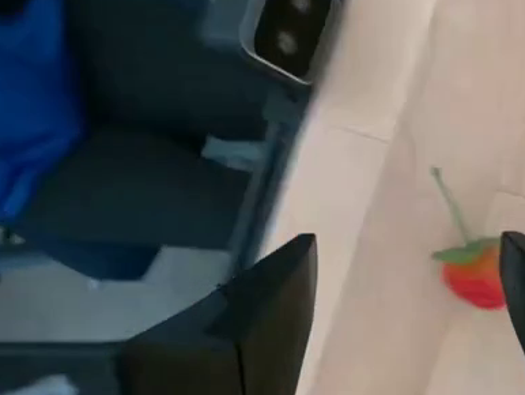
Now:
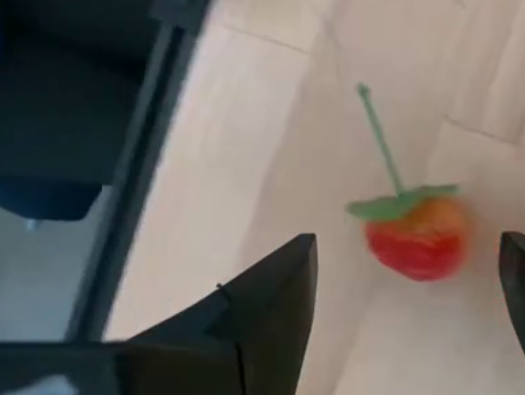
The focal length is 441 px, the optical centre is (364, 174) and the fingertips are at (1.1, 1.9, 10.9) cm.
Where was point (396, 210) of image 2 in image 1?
[465, 256]
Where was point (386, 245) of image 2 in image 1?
[459, 283]
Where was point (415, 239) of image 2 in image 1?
[480, 277]
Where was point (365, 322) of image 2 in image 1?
[444, 343]
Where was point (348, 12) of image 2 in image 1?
[418, 114]
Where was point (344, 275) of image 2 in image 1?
[427, 307]
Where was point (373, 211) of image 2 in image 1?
[448, 257]
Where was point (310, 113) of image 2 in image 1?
[393, 187]
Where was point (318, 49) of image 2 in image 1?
[396, 140]
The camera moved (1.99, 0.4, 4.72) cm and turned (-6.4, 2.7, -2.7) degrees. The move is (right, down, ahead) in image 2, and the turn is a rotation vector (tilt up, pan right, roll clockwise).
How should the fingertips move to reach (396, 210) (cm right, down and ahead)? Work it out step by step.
In image 1: (465, 256)
Lens distortion: small
With the camera's turn undone = (465, 256) rotated by (6.4, -2.7, 2.7) degrees = (439, 209)
Parallax in x = 439 - 396 = 43 px
Pixels from centre = 439 - 364 = 75 px
Depth = (focal length * move right - pixels from centre * move ahead) / parallax = (441 * 1.99 - 75 * 4.72) / 43 = (877.59 - 354) / 43 = 523.59 / 43 = 12.2 cm
Right of the camera = (x - centre x) * depth / focal length = (396 - 364) * 12.2 / 441 = 0.9 cm
Down from the camera = (y - centre y) * depth / focal length = (210 - 174) * 12.2 / 441 = 1.0 cm
Offset = (right, down, depth) - fingertips = (0.9, 1.0, 12.2) - (1.1, 1.9, 10.9) = (-0.2, -0.9, 1.3) cm
Between the fingers? no
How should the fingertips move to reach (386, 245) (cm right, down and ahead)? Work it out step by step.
In image 1: (459, 283)
Lens distortion: small
With the camera's turn undone = (459, 283) rotated by (6.4, -2.7, 2.7) degrees = (432, 235)
Parallax in x = 432 - 386 = 46 px
Pixels from centre = 432 - 364 = 68 px
Depth = (focal length * move right - pixels from centre * move ahead) / parallax = (441 * 1.99 - 68 * 4.72) / 46 = (877.59 - 320.96) / 46 = 556.63 / 46 = 12.1 cm
Right of the camera = (x - centre x) * depth / focal length = (386 - 364) * 12.1 / 441 = 0.6 cm
Down from the camera = (y - centre y) * depth / focal length = (245 - 174) * 12.1 / 441 = 1.9 cm
Offset = (right, down, depth) - fingertips = (0.6, 1.9, 12.1) - (1.1, 1.9, 10.9) = (-0.5, 0.0, 1.2) cm
Between the fingers? maybe
